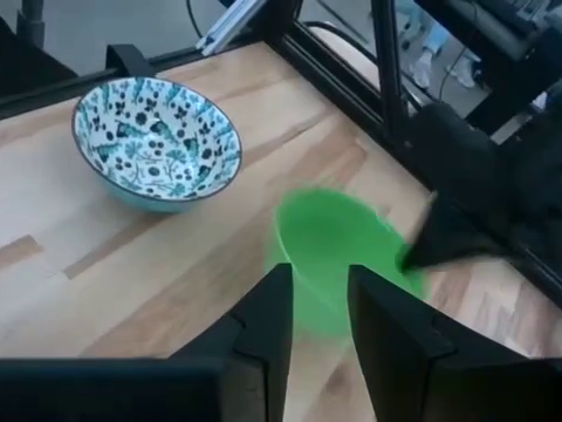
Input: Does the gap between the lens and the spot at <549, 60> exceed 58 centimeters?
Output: Yep
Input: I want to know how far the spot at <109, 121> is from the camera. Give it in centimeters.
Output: 29.8 centimeters
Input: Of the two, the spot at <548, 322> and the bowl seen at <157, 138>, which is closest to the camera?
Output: The bowl seen at <157, 138>
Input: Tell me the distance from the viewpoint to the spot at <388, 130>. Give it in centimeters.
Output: 48.6 centimeters
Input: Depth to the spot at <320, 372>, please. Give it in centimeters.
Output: 28.5 centimeters
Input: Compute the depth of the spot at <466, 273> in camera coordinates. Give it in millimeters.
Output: 420 millimeters
